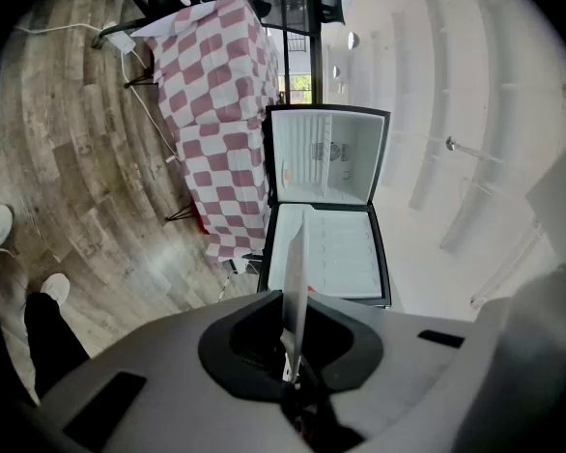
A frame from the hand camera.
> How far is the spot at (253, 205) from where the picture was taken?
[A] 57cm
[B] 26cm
A
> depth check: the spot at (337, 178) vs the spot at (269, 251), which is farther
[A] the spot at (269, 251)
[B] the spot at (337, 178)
B
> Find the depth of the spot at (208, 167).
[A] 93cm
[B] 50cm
B
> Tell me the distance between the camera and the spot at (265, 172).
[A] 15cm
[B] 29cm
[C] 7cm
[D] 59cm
D
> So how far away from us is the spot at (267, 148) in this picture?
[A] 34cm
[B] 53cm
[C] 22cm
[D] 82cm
B
